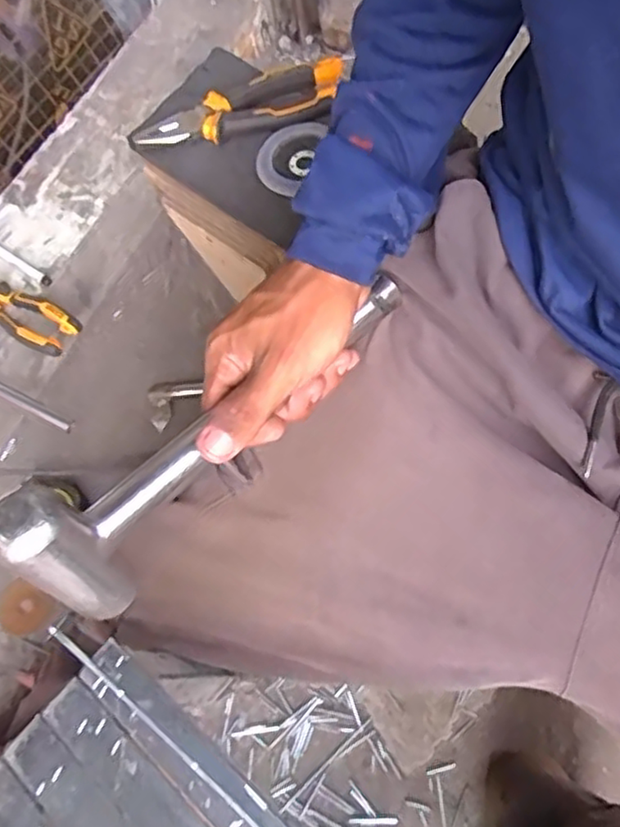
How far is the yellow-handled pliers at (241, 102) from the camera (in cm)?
58.5
